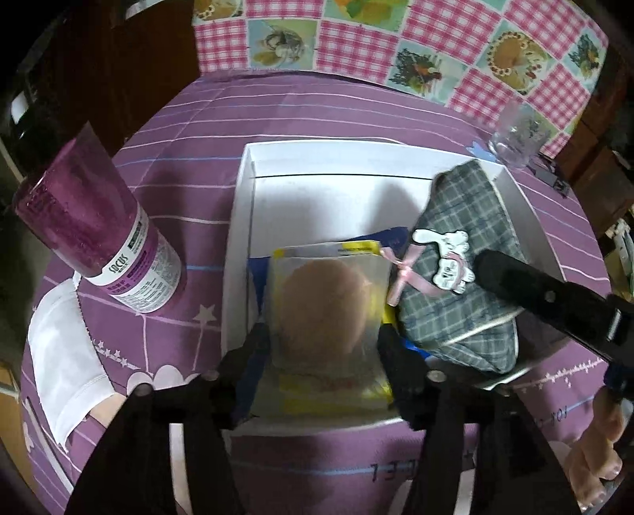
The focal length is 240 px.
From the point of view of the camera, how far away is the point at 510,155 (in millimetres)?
256

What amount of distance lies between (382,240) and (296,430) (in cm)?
13.9

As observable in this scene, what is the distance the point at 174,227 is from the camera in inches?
7.08

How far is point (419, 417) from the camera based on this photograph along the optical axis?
0.059 metres

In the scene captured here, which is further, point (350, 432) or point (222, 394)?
point (350, 432)

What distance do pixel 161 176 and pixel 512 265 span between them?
306mm

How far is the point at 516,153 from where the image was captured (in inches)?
9.74

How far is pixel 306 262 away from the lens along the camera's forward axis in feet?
0.392

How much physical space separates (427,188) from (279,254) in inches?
6.43

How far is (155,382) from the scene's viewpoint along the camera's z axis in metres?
0.122

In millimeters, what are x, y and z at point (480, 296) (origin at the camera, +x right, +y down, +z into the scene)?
(76, 15, 99)

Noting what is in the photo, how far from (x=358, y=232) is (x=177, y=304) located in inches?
5.75

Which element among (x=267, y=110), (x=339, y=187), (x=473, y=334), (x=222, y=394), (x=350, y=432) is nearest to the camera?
(x=222, y=394)

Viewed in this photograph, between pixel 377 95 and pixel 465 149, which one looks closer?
pixel 465 149

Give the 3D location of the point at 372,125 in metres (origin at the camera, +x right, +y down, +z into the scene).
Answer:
(0.063, -0.177, 0.267)

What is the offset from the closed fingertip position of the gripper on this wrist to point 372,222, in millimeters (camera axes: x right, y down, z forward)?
(40, -69, 59)

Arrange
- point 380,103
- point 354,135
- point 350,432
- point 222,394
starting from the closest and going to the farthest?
1. point 222,394
2. point 350,432
3. point 354,135
4. point 380,103

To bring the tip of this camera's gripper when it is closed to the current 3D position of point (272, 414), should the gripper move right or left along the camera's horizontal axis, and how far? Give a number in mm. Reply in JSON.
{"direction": "left", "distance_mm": 25}

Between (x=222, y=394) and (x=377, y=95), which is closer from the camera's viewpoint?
(x=222, y=394)

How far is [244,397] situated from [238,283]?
78 millimetres

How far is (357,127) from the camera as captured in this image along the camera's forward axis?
0.858 ft

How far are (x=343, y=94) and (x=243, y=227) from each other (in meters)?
0.292

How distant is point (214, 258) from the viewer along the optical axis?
16.9 centimetres

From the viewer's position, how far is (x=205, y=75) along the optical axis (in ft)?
1.069

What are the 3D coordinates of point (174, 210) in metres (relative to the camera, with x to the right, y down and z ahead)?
(-0.136, -0.051, 0.189)

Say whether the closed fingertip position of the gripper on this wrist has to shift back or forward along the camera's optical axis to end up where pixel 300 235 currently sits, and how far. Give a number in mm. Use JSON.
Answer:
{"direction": "forward", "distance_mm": 49}

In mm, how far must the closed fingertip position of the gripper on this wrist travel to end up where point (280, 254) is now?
50
